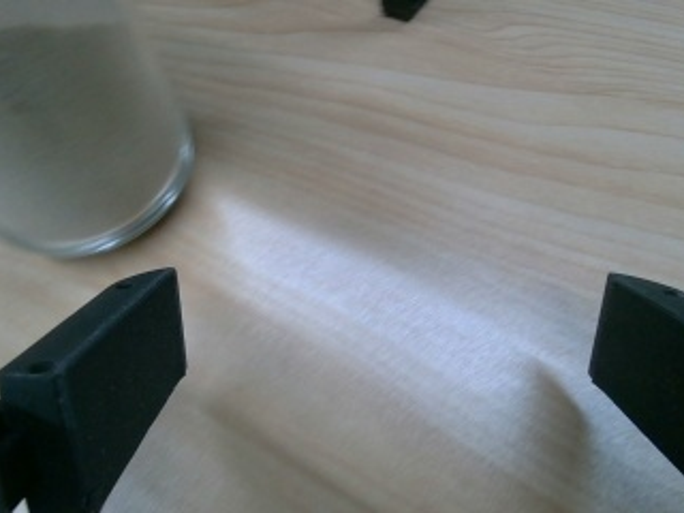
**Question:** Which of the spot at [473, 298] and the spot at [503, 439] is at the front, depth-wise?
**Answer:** the spot at [503, 439]

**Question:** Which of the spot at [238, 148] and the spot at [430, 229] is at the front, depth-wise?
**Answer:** the spot at [430, 229]

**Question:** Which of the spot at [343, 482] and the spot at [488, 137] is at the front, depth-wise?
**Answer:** the spot at [343, 482]

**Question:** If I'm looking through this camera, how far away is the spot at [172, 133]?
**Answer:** 17.0 cm

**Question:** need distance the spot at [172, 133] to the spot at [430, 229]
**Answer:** 10.0 cm

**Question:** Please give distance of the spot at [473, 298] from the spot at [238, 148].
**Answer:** 10.9 cm

